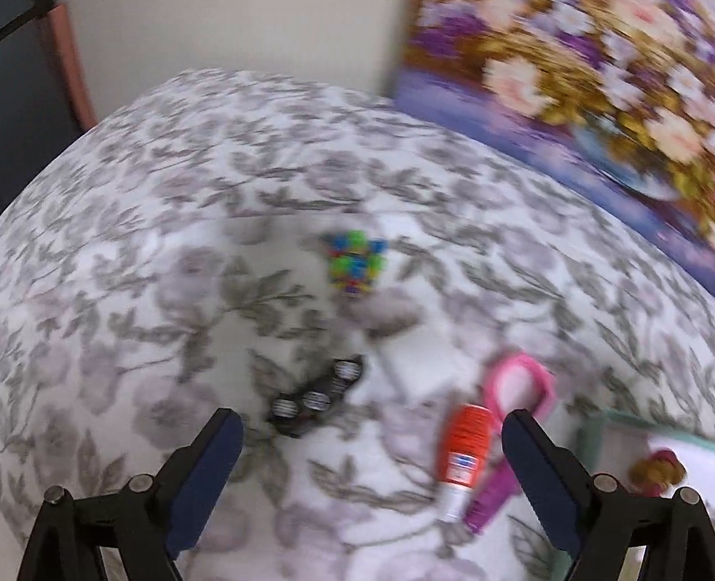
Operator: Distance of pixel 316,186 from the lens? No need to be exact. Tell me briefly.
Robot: About 0.33 m from the camera.
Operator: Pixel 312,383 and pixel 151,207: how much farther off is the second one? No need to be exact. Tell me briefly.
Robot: 0.12 m behind.
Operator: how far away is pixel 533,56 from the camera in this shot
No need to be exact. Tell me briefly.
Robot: 0.29 m, roughly.
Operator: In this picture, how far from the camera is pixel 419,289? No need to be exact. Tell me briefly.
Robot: It's about 0.27 m away.
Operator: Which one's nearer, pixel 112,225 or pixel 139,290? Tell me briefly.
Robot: That would be pixel 139,290.
